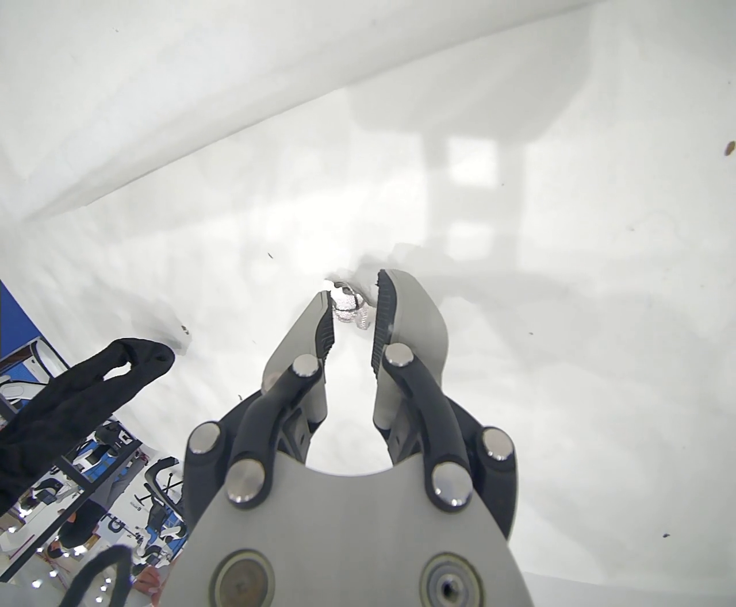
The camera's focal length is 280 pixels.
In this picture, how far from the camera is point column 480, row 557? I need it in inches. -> It's about 1.9 in away.
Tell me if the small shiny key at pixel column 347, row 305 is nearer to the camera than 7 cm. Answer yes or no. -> no
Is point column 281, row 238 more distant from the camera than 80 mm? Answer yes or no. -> yes
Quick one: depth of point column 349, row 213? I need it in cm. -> The depth is 11.8 cm.
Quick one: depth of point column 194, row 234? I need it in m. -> Roughly 0.161 m from the viewpoint.
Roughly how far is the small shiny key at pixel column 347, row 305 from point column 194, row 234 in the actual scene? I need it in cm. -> My estimate is 10.5 cm.
